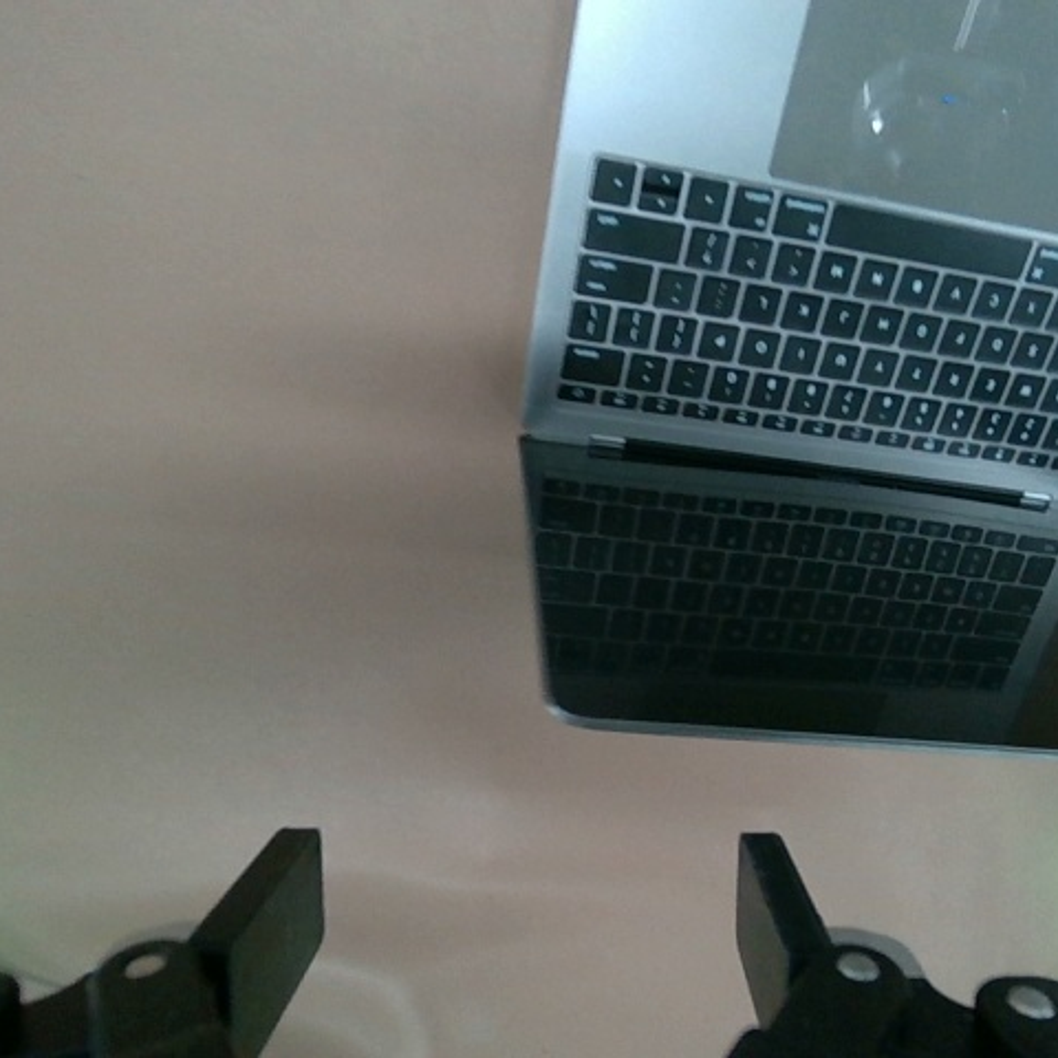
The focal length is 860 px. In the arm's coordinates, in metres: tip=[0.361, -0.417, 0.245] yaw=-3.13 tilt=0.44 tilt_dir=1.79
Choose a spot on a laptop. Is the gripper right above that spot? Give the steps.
Laptop: at (862, 331)
Going straight down, the gripper lands at: (503, 404)
Gap right in the picture: about 0.159 m
Gap up in the picture: about 0.027 m
Picture right, in the arm's axes = (cos(yaw), sin(yaw)) = (cos(-3.13), sin(-3.13)) = (-1.000, -0.012)
Picture up, in the arm's axes = (-sin(yaw), cos(yaw)) = (0.012, -1.000)
Move = gap right * picture right + gap up * picture up = 0.159 * (-1.000, -0.012) + 0.027 * (0.012, -1.000) = (-0.159, -0.029) m
Goal = tip + move = (0.361, -0.417) + (-0.159, -0.029) = (0.202, -0.446) m
Length of the move = sqrt((-0.159)^2 + (-0.029)^2) = 0.162 m
Lined up (within 0.02 m)? 0.162 >= 0.02, so no
